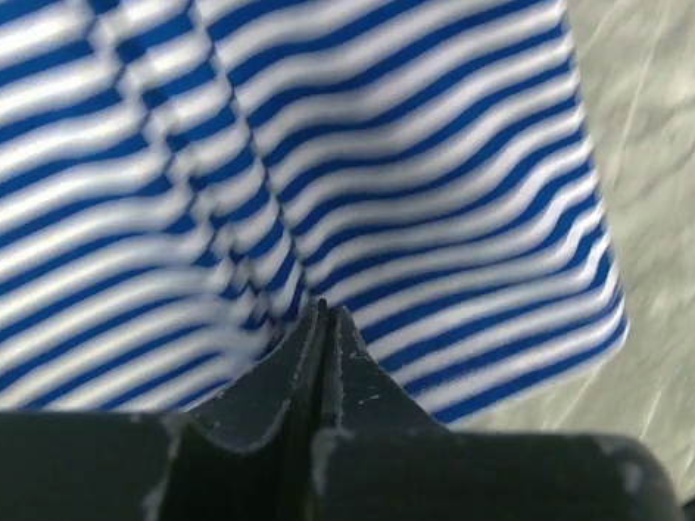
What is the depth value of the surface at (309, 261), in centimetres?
about 14.7 centimetres
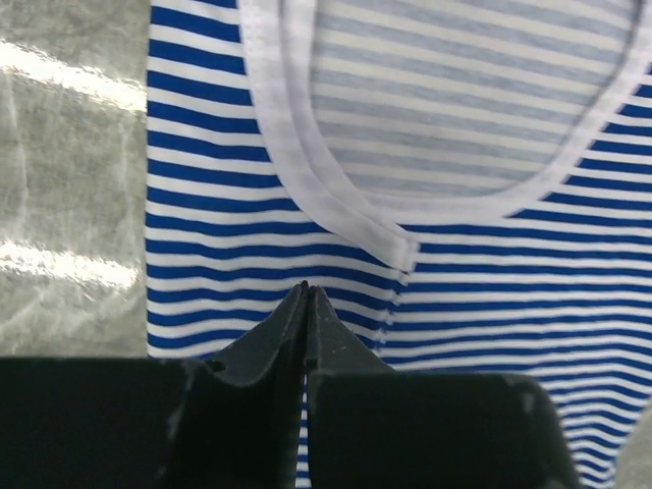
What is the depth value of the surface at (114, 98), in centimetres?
about 13.7 centimetres
